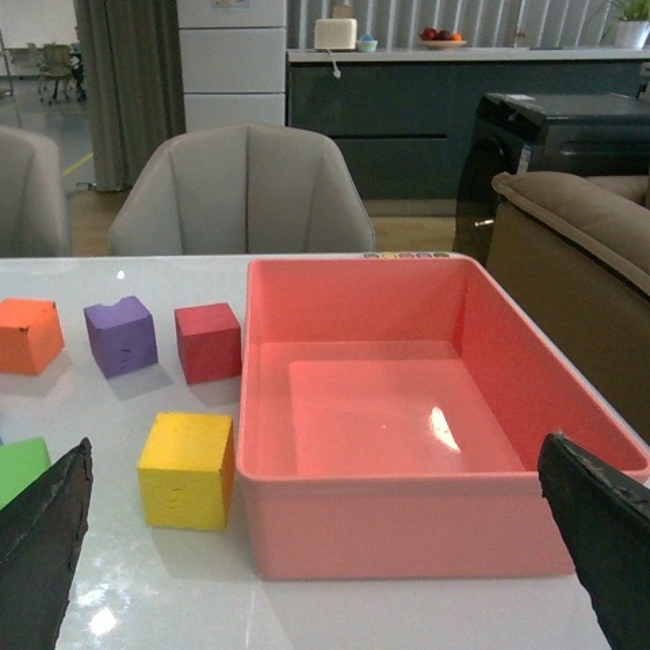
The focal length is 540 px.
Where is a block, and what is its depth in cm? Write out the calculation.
Location: (187, 459)
Edge pixels: (183, 527), (188, 413)
Span in pixels = √((188 - 183)² + (527 - 413)²) = 114 px
True span ≈ 8.4 cm
Distance from the camera = focal length · true span / span in pixels = 540 · 8.4 / 114 = 39.8 cm
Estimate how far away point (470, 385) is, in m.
0.556
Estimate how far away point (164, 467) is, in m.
0.375
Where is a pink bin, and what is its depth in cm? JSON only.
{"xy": [404, 396], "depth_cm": 54.4}
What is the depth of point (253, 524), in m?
0.338
